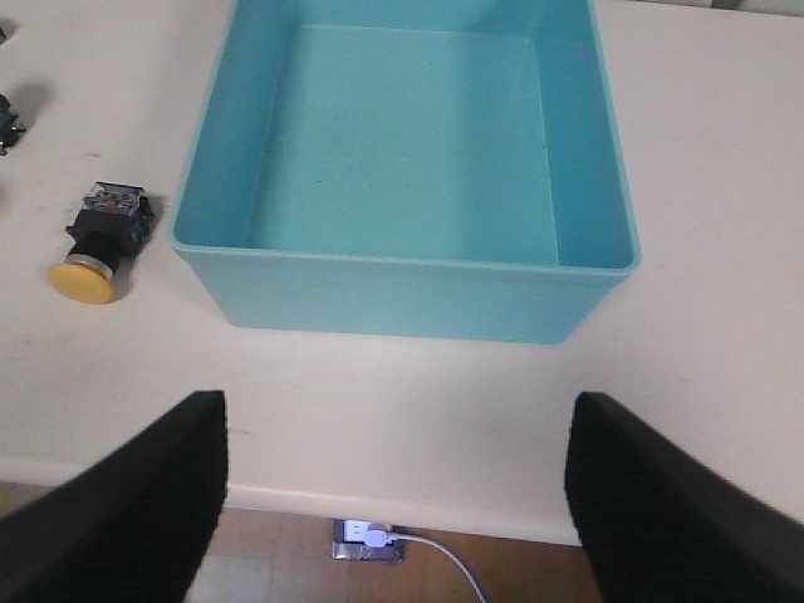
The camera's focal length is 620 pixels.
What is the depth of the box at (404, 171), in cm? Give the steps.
Actual size: about 23.9 cm
Edges: (187, 171), (622, 171)
Size in pixels = 622 - 187 = 435 px
Distance from the camera = focal length * actual size / size in pixels = 620 * 23.9 / 435 = 34.1 cm
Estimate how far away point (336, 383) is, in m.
0.384
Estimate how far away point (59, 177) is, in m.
0.453
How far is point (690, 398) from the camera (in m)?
0.392
